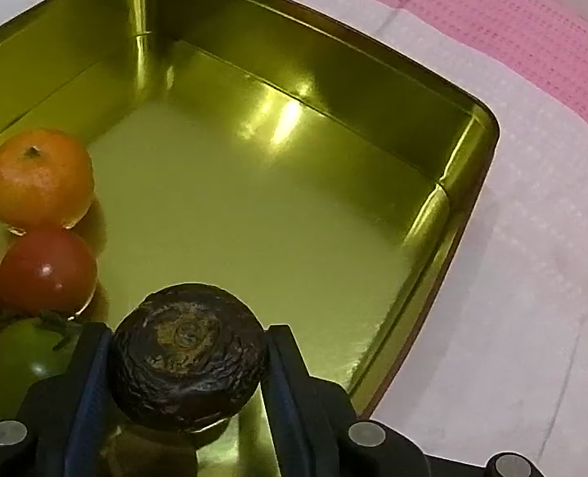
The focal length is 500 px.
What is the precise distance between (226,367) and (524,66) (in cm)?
27.2

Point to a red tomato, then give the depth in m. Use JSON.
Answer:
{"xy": [47, 269], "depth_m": 0.135}

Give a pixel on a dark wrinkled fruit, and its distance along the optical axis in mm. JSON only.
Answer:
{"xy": [186, 366], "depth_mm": 99}

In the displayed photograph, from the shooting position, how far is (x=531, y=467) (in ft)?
0.25

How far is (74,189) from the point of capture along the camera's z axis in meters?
0.15

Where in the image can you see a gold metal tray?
(468, 178)

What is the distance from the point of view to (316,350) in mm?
165

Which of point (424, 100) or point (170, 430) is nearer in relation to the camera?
point (170, 430)

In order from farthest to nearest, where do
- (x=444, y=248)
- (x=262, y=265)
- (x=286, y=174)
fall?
1. (x=286, y=174)
2. (x=262, y=265)
3. (x=444, y=248)

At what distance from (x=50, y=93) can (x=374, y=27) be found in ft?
0.60

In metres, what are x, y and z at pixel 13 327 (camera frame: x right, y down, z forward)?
(-0.075, 0.026, 0.121)

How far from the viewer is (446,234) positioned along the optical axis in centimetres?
16.9

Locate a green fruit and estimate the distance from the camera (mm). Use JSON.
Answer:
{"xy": [23, 366], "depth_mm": 115}

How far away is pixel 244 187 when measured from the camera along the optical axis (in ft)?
0.64

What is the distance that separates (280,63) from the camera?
211 mm

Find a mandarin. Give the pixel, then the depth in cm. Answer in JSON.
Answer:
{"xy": [37, 178], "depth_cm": 14.5}

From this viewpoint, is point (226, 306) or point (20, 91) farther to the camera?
point (20, 91)

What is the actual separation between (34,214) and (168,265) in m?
0.05

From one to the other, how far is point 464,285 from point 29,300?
0.510 feet

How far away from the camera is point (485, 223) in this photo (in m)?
0.21

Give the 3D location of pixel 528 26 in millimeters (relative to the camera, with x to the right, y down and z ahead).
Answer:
(174, -143, 309)

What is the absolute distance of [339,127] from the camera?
0.718 ft
